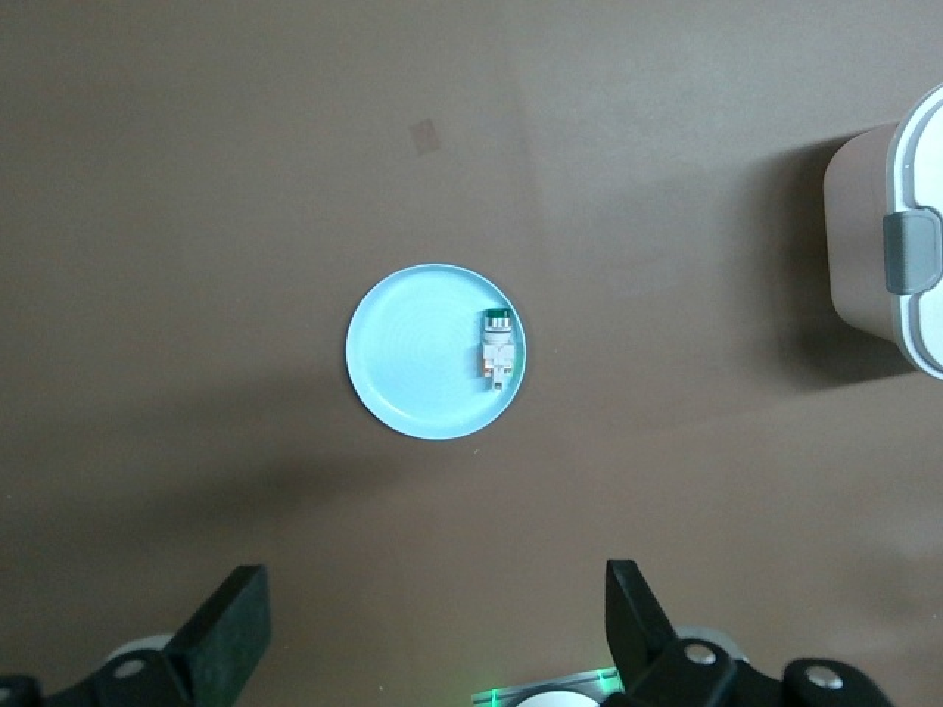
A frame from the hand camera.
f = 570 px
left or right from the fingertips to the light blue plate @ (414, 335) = left
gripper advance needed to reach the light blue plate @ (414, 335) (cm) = 44
